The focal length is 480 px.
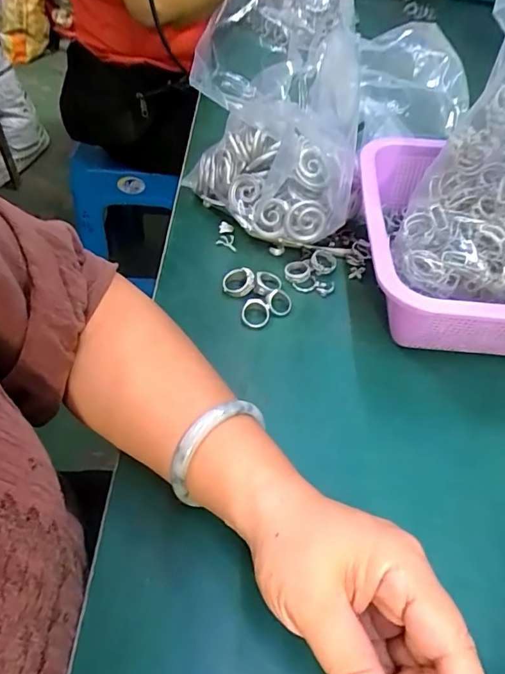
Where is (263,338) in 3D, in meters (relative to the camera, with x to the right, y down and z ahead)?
(0.009, 0.002, 0.393)

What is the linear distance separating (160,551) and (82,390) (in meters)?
0.11

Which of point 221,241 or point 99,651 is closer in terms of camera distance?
point 99,651

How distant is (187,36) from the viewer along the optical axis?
2.319 feet

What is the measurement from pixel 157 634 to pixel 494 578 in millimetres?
199

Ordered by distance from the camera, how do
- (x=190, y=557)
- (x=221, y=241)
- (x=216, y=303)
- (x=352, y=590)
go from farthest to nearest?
(x=221, y=241) > (x=216, y=303) > (x=190, y=557) > (x=352, y=590)

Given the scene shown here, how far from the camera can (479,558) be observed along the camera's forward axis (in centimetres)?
29.4

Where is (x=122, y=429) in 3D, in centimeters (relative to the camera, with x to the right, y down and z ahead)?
(-8.0, 5.7, 29.1)

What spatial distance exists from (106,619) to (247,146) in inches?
16.38

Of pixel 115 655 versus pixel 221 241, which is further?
pixel 221 241

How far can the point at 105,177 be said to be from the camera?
1015 millimetres

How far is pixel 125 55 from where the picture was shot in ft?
2.55

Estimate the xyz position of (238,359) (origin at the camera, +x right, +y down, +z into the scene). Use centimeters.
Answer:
(-1.1, 1.8, 37.6)

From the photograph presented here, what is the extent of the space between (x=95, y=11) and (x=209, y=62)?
21.89 inches

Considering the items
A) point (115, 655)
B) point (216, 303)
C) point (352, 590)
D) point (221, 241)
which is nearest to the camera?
point (352, 590)

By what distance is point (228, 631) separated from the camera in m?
0.26

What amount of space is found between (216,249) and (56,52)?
234.4 centimetres

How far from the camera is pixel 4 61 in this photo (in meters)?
1.50

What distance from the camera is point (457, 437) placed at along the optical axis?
34.1cm

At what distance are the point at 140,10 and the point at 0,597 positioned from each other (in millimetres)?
692

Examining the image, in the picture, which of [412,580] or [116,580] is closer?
[412,580]

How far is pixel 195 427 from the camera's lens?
26.4 centimetres

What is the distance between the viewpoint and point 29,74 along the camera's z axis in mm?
2197
